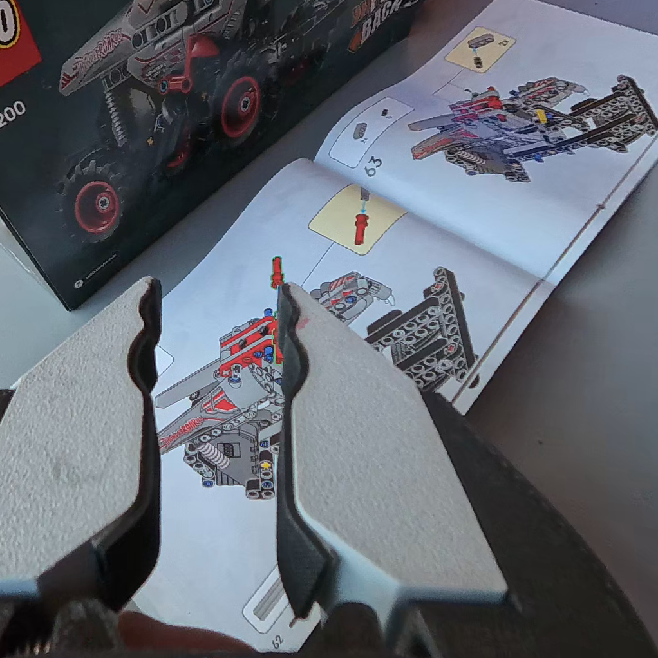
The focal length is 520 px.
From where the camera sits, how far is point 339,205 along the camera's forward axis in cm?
23.9

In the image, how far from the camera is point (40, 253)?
0.190 meters

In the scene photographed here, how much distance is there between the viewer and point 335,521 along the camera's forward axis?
7.2 cm

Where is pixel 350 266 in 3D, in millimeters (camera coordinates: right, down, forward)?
(6, -26, 225)

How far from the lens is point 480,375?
0.666 ft

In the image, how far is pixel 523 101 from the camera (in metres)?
0.306

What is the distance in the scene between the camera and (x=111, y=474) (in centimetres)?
7.2

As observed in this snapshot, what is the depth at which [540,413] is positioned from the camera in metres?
0.217

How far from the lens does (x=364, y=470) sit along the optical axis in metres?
0.081

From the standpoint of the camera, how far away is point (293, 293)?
0.413 feet
